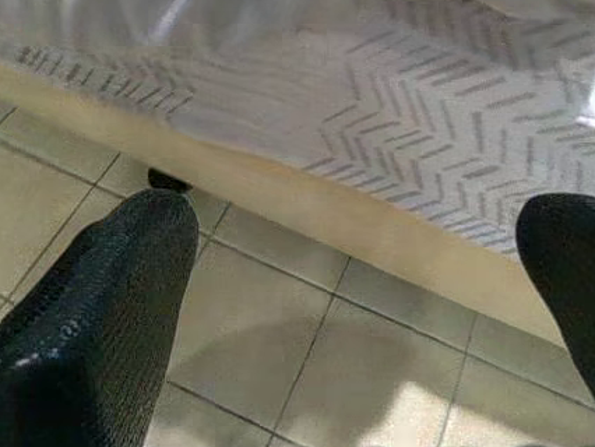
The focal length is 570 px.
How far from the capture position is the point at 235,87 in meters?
0.47

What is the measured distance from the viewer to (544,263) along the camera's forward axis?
0.316ft

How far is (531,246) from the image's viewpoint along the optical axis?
101mm

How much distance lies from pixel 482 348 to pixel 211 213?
1.321 feet

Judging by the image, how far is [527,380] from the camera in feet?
2.34

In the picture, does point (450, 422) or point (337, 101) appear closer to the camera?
point (337, 101)

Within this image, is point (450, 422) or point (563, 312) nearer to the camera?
point (563, 312)

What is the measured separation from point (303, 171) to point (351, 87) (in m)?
0.13

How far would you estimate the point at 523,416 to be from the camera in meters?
0.70

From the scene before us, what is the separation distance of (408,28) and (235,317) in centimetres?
46.9

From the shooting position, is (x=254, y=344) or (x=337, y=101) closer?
(x=337, y=101)

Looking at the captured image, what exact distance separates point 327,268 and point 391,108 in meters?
0.37

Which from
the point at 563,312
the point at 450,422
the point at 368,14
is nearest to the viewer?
the point at 563,312

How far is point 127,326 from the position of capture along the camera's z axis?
72mm

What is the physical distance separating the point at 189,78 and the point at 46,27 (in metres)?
0.11

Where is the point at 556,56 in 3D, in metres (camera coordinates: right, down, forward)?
(0.177, -0.113, 0.367)

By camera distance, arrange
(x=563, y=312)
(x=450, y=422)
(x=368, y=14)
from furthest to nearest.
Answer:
(x=450, y=422) > (x=368, y=14) > (x=563, y=312)

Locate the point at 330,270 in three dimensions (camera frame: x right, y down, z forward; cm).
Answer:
(4.5, 6.2, 76.6)

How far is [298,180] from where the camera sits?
56.0cm

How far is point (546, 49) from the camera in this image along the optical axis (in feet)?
1.21

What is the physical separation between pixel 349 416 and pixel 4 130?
637mm

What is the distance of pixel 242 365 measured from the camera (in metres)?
0.72

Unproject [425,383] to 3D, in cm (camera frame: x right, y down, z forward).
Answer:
(15.9, 19.7, 71.0)
